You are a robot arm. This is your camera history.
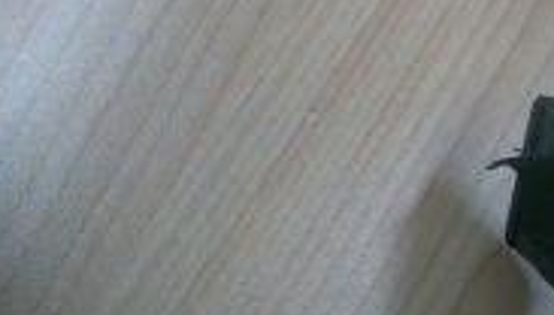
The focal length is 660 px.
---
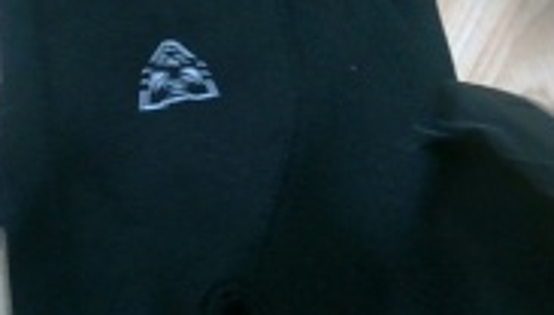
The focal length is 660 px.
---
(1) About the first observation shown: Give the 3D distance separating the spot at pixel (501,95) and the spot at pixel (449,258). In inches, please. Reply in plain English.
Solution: Between the spot at pixel (501,95) and the spot at pixel (449,258), the distance is 1.2 inches.
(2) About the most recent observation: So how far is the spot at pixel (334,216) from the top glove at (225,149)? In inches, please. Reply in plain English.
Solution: The spot at pixel (334,216) and the top glove at (225,149) sit about 0.9 inches from each other.
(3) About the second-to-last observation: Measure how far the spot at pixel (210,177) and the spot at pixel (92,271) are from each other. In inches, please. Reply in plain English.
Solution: The spot at pixel (210,177) and the spot at pixel (92,271) sit about 0.9 inches from each other.
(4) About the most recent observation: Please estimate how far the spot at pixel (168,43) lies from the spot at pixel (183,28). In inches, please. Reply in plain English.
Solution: The spot at pixel (168,43) and the spot at pixel (183,28) are 0.2 inches apart.
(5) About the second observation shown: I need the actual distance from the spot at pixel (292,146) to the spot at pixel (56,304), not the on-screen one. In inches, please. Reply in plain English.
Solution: The estimated distance from the spot at pixel (56,304) to the spot at pixel (292,146) is 2.1 inches.
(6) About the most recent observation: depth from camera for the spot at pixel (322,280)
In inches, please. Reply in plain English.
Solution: The spot at pixel (322,280) is at a depth of 4.7 inches.
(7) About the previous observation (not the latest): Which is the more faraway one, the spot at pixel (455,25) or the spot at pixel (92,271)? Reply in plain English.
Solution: Between the spot at pixel (455,25) and the spot at pixel (92,271), the greater distance from the camera belongs to the spot at pixel (455,25).
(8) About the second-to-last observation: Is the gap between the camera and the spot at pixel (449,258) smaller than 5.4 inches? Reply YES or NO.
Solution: YES
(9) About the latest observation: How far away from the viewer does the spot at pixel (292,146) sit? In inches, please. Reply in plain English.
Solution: The spot at pixel (292,146) appears at a camera distance of 5.1 inches.
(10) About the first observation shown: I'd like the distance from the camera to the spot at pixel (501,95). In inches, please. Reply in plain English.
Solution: From the lens, the spot at pixel (501,95) is about 4.6 inches away.
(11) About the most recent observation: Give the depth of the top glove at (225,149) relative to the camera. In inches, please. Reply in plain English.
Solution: The top glove at (225,149) lies at roughly 4.9 inches from the camera.
